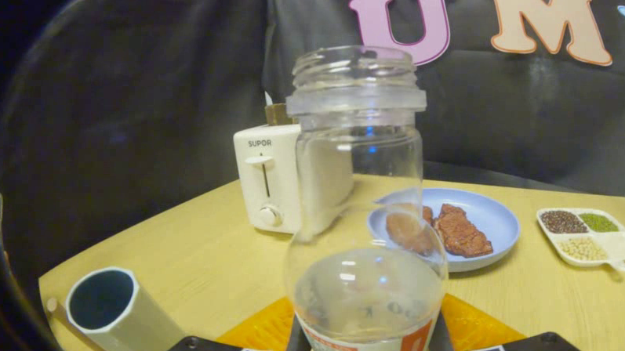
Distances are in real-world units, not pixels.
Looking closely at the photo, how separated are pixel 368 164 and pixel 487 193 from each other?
1.375ft

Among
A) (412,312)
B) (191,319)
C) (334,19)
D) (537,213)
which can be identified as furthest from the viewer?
(334,19)

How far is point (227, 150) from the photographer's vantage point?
885mm

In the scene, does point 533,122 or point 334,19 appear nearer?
point 533,122

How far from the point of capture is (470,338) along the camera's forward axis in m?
0.068

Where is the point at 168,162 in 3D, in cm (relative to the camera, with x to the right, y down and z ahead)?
(-45.4, -5.2, 71.5)

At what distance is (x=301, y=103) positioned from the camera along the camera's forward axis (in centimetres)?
7.8

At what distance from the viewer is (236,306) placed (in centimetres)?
22.6

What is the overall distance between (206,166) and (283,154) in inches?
23.51

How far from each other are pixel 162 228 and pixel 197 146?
42.7 cm

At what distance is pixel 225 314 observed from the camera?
21.5 centimetres

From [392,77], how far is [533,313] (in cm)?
24.0

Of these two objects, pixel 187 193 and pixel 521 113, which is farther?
pixel 187 193

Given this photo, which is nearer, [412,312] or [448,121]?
[412,312]

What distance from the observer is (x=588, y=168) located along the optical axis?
34.2 cm

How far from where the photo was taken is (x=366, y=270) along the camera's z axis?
0.074 m

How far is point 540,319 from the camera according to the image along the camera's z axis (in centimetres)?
11.6

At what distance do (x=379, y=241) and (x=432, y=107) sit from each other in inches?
25.07

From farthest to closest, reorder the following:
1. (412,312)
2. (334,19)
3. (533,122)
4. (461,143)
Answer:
(334,19) > (461,143) > (533,122) > (412,312)

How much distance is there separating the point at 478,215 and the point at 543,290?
157 mm

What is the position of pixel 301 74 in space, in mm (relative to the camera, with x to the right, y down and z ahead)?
(-5, -37, 78)

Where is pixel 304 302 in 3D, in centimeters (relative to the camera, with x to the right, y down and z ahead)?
(-0.5, 5.0, 8.0)

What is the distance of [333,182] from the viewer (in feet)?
0.249
